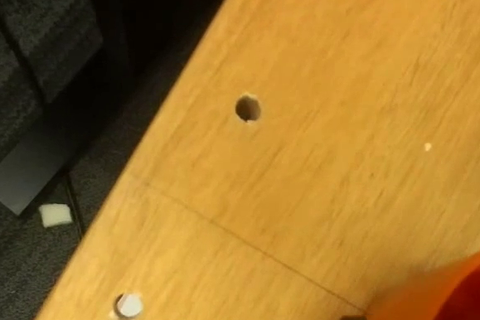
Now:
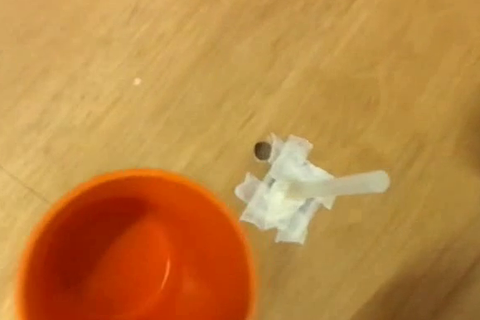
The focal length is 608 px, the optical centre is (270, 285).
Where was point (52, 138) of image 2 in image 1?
[345, 228]
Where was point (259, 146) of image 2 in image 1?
out of view
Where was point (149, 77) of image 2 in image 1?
[441, 139]
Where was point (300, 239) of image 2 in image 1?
out of view
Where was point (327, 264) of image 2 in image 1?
out of view
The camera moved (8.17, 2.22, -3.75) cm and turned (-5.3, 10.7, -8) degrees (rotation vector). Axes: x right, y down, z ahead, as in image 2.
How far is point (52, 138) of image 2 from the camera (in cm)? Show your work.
In image 1: (345, 228)
Lens distortion: small
Corrected for the turn = (345, 228) rotated by (5.3, -10.7, 8) degrees = (243, 174)
Disparity in x = 243 - 52 = 191 px
Pixels from centre = 243 - 270 = -27 px
Depth = (focal length * move right - pixels from centre * move ahead) / disparity = (608 * 8.17 - (-27) * (-3.75)) / 191 = (4967.36 - 101.25) / 191 = 4866.11 / 191 = 25.5 cm
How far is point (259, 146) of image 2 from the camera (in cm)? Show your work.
In image 1: out of view, so can't triangulate
Depth ~ 28.8 cm
